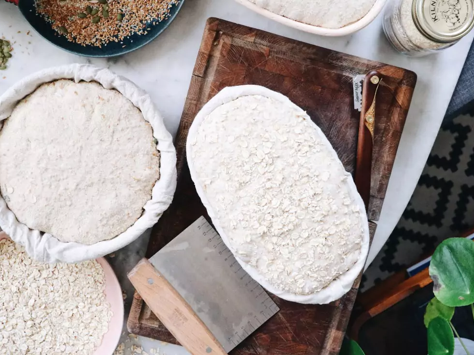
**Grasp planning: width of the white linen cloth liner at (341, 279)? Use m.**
Roughly 0.164 m

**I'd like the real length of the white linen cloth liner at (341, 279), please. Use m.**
Roughly 0.275 m

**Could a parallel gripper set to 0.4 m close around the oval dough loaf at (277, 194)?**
Yes

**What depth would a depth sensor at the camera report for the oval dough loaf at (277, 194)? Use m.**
Roughly 0.720 m

